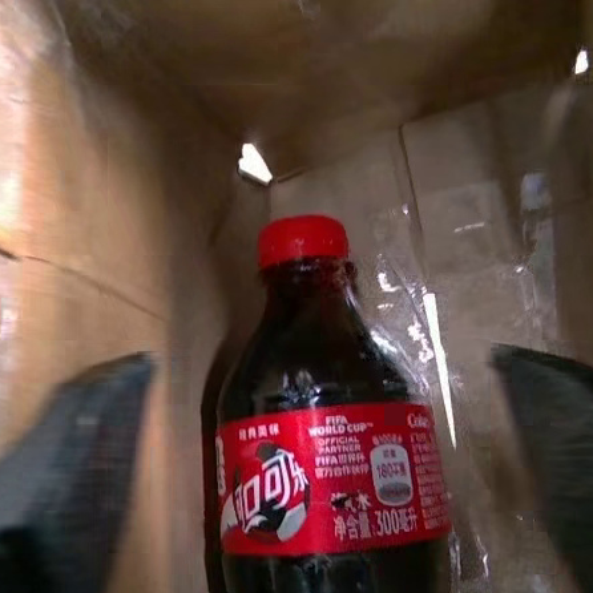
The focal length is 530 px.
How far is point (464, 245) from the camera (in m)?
0.16
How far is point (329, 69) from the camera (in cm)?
15.9
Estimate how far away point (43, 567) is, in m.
0.06
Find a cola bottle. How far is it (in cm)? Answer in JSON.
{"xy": [333, 512], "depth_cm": 11.0}
